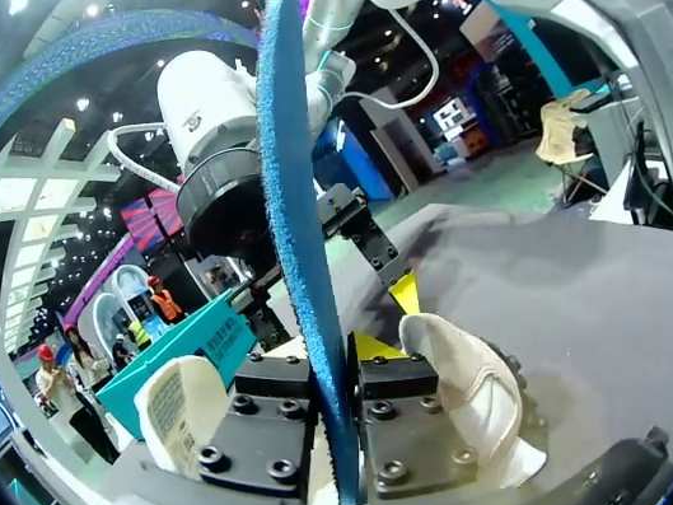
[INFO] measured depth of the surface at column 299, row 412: 0.07 m.
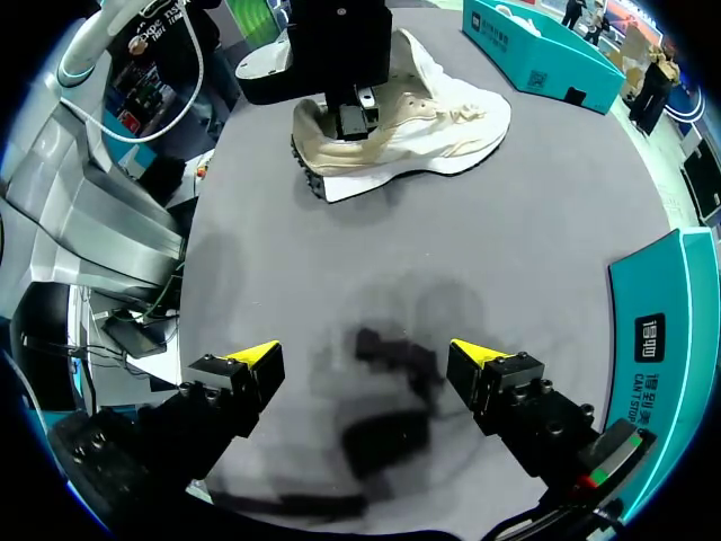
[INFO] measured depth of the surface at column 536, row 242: 0.23 m.
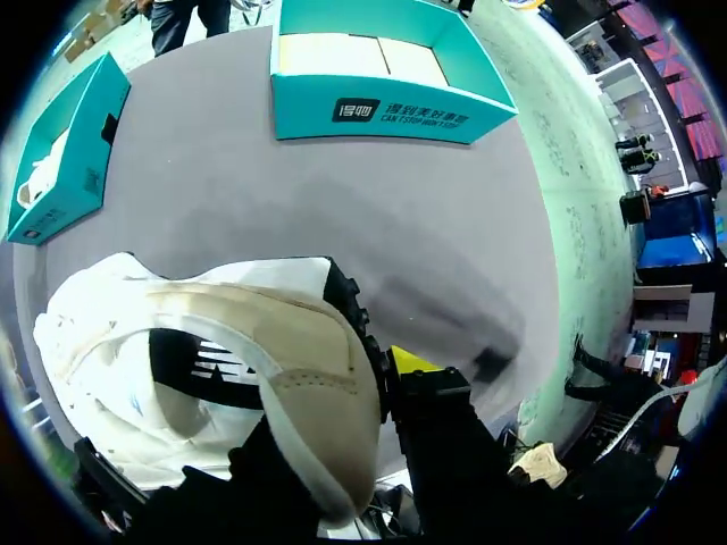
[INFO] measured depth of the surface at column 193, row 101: 0.27 m.
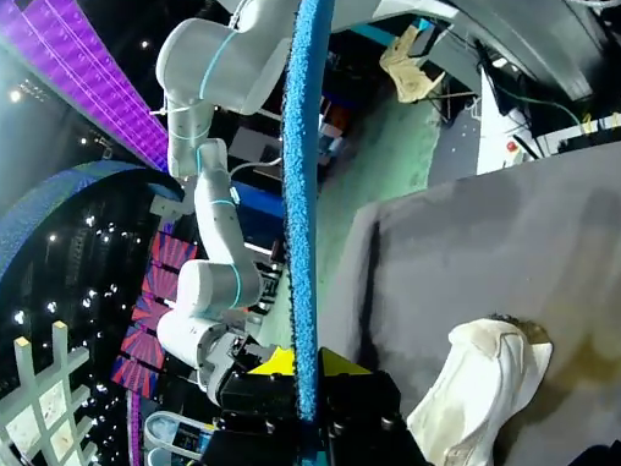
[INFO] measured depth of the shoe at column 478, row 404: 0.15 m.
